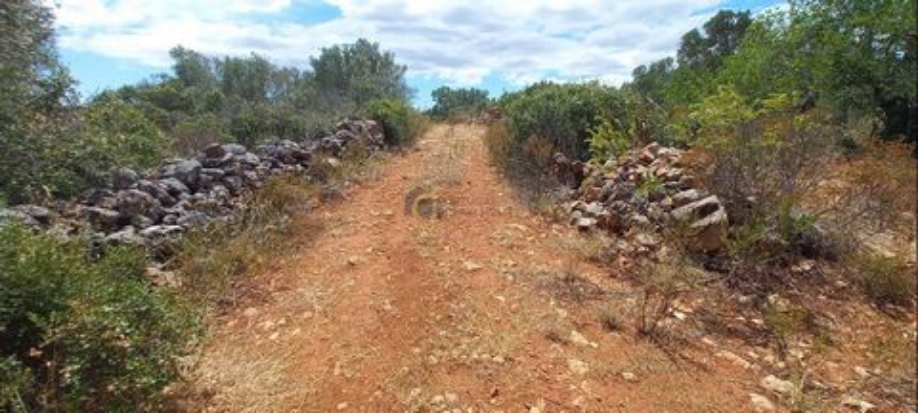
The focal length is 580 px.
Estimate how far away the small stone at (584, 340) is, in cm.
391.2
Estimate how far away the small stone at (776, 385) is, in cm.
363.8
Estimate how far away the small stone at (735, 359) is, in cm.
393.6
